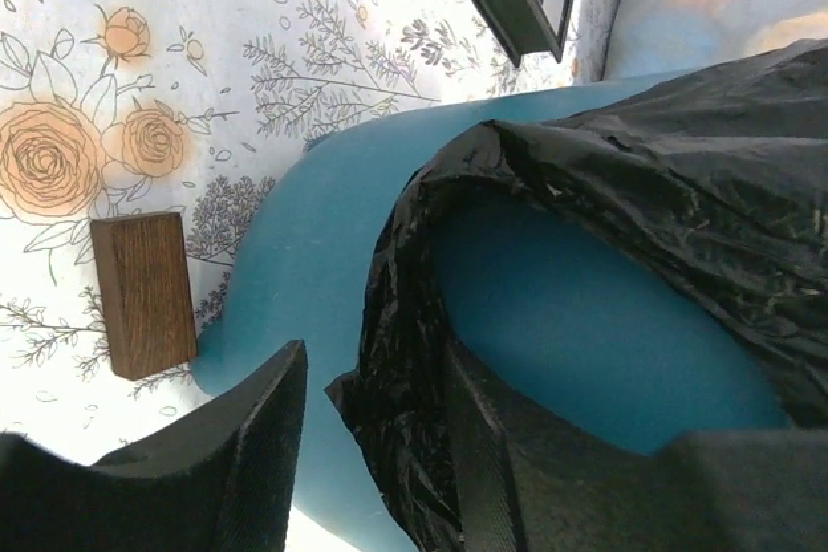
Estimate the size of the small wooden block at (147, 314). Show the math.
Actual size ≈ 5.9 cm
Endpoints: (134, 215), (155, 371)
Size in pixels = √((155 − 134)² + (371 − 215)²) = 157 px
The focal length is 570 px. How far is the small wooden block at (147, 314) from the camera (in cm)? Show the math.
Distance = focal length × actual size / size in pixels = 570 × 5.9 / 157 = 21.4 cm
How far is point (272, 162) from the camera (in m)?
0.27
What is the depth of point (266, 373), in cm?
11.7
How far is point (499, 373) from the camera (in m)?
0.14
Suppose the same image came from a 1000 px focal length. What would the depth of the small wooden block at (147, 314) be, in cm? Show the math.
Distance = focal length × actual size / size in pixels = 1000 × 5.9 / 157 = 37.6 cm
